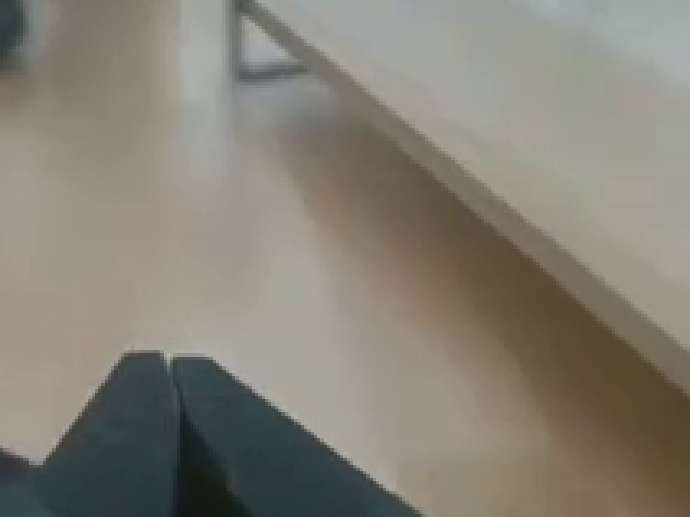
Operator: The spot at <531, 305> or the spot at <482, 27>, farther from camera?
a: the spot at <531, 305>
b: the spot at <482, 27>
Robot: b
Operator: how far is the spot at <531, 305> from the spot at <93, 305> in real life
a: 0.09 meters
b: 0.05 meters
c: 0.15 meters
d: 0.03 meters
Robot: c
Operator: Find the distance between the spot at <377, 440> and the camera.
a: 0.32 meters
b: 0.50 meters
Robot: a
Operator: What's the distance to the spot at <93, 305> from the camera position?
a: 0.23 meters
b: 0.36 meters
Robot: b
